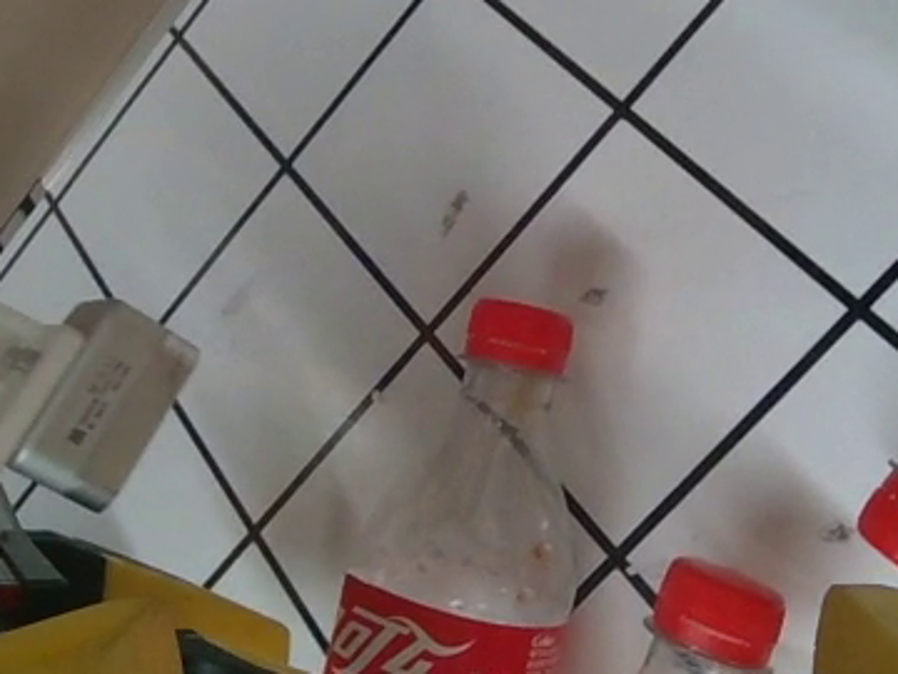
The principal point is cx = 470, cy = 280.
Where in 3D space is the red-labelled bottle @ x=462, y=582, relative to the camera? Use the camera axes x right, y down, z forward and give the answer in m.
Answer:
(-0.002, 0.082, 0.267)
